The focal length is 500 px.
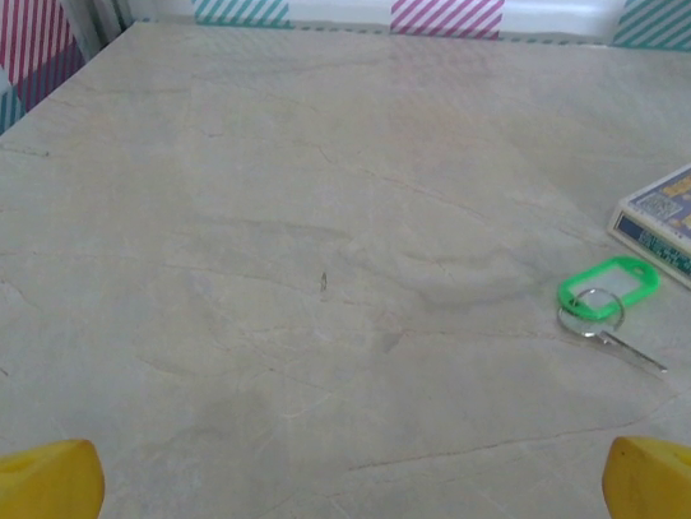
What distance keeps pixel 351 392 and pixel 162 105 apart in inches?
9.59

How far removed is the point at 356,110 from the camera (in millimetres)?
317

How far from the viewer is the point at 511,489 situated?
0.153 meters

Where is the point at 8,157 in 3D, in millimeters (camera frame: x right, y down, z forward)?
(-196, -59, 291)

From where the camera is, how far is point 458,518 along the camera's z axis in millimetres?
147

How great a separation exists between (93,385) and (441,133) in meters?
0.223

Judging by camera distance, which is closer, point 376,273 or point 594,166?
point 376,273

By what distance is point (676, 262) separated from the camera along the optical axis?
0.681 feet

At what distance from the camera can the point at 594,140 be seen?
11.26 inches

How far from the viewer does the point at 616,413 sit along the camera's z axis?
0.555 ft

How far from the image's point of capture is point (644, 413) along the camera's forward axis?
16.9cm

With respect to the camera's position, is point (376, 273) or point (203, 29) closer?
point (376, 273)

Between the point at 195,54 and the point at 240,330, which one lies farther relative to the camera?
the point at 195,54

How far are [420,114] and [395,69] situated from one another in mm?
64

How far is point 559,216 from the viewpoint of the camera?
241 mm

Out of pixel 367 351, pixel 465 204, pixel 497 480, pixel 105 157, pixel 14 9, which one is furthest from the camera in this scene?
pixel 14 9

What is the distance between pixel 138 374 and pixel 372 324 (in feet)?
0.299

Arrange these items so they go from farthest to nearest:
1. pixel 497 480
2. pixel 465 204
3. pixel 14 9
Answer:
pixel 14 9 → pixel 465 204 → pixel 497 480

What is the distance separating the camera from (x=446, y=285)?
0.212 m

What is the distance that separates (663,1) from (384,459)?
0.398m

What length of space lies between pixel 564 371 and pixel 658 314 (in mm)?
52

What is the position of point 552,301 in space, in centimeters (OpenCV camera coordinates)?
(8.5, 1.7, 20.5)

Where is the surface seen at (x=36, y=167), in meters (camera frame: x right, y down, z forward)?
(-0.174, -0.052, 0.283)
